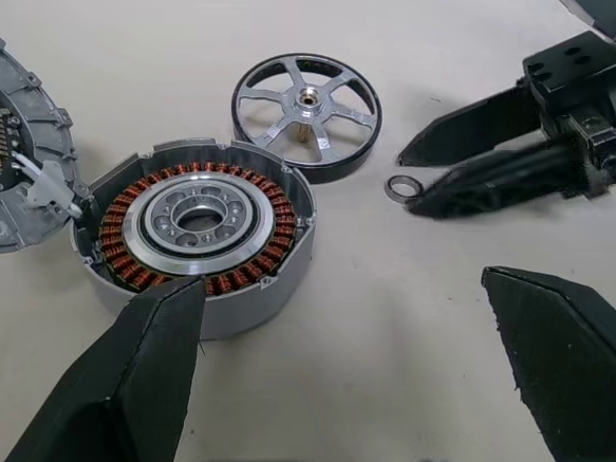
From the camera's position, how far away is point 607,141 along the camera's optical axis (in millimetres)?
156

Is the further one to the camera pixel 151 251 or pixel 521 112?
pixel 521 112

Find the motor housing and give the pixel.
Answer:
(197, 228)

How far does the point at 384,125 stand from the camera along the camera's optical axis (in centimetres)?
24.7

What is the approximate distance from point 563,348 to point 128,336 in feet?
0.246

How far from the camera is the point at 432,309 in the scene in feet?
0.543

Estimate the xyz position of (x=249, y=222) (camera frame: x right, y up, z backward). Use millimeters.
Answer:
(-21, 3, -154)

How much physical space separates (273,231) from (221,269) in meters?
0.026

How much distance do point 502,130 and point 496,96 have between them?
0.056 ft

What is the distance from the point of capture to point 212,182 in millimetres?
169

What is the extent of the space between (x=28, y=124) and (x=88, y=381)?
12.0 centimetres

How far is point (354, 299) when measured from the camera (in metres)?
0.164

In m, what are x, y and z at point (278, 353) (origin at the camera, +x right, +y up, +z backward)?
(-0.010, -0.043, -0.145)

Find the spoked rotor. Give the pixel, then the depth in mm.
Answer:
(306,113), 208 mm

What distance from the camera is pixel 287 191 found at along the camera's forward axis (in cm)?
17.7

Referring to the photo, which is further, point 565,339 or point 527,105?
point 527,105

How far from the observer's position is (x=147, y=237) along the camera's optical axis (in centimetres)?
14.7

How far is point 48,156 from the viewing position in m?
0.143

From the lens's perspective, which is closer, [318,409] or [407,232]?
[318,409]
